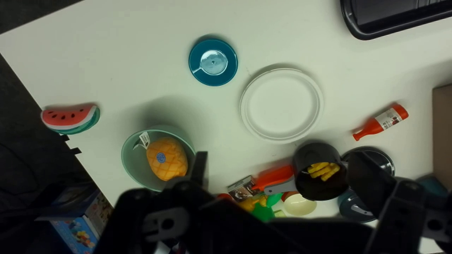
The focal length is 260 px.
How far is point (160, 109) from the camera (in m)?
0.587
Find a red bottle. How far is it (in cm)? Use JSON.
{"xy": [394, 115], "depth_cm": 52.4}
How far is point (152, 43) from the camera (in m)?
0.514
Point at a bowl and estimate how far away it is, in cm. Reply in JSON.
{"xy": [134, 158], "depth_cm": 58.1}
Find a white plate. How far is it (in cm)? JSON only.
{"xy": [281, 101], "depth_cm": 55.5}
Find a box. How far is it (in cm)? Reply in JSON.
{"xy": [441, 94], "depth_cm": 50.3}
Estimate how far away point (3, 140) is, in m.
1.667
